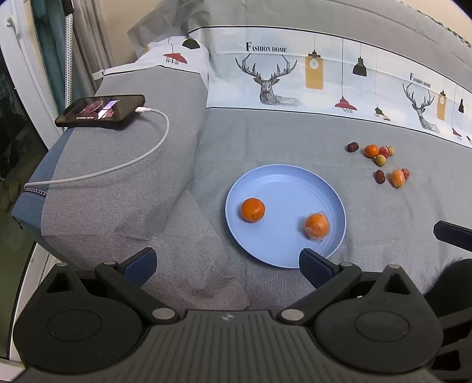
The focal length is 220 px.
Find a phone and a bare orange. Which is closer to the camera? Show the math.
Phone: at (110, 112), depth ≈ 27.2 cm
Bare orange: at (253, 209), depth ≈ 33.3 cm
Comparison: 27.2 < 33.3
Closer: phone
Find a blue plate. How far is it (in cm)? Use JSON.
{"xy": [291, 192], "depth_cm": 38.3}
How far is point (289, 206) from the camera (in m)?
0.366
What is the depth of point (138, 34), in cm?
57.5
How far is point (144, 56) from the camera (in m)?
0.447
